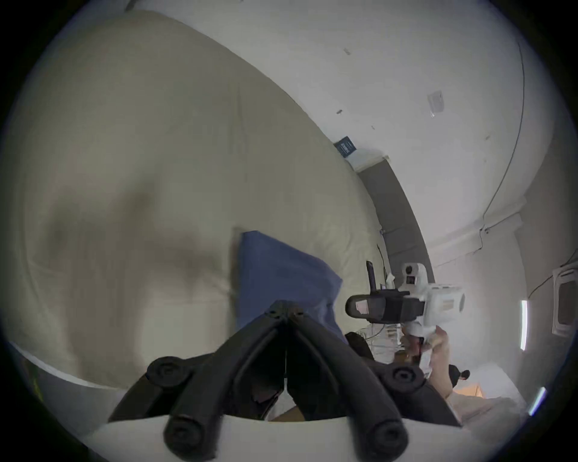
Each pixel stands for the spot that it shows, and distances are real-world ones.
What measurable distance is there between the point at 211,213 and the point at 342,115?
47.72 inches

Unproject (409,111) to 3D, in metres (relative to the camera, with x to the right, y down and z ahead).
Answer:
(0.927, -0.925, 0.877)

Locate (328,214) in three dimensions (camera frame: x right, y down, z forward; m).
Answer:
(0.120, -0.052, 0.513)

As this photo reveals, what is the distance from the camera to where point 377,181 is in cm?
124.8

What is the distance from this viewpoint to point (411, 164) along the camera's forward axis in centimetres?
137.7

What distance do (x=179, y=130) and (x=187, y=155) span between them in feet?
0.166

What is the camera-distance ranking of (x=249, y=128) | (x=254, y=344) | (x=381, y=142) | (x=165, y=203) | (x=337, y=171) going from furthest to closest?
(x=381, y=142) > (x=337, y=171) > (x=249, y=128) > (x=165, y=203) > (x=254, y=344)

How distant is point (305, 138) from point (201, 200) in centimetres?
57.2

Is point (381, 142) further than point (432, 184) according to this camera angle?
No

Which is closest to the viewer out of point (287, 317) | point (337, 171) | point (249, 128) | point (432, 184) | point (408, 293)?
point (287, 317)

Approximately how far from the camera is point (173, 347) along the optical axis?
0.117 meters

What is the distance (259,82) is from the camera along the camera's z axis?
1.704ft

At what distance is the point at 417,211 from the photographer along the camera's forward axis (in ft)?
6.926

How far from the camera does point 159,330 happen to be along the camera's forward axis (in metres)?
0.113

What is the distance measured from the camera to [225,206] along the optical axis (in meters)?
0.227

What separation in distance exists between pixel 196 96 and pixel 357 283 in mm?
681

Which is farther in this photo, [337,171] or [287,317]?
[337,171]

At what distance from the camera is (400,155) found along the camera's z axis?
1283 millimetres

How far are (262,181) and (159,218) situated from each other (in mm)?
203

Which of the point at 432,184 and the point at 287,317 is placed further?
the point at 432,184

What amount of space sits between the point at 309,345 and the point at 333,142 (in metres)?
1.404

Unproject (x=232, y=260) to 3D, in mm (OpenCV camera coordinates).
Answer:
(-74, 37, 211)

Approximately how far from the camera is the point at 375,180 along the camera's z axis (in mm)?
1259
